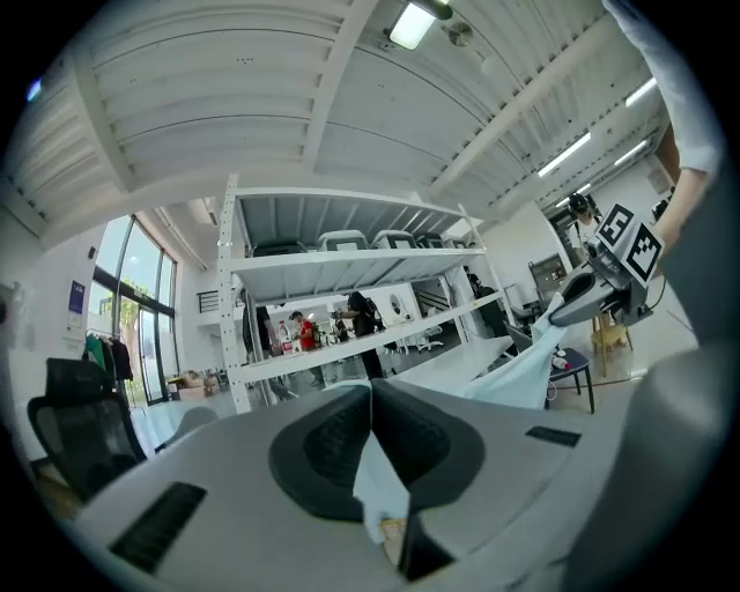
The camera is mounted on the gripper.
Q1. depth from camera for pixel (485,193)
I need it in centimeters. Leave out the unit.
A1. 287.7

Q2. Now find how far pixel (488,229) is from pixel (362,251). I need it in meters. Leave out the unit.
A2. 5.344

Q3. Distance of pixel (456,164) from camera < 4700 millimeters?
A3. Yes.

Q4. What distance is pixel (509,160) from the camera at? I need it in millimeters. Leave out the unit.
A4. 2008

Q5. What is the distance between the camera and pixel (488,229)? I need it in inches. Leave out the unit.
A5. 174.0

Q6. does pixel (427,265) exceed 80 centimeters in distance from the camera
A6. Yes.

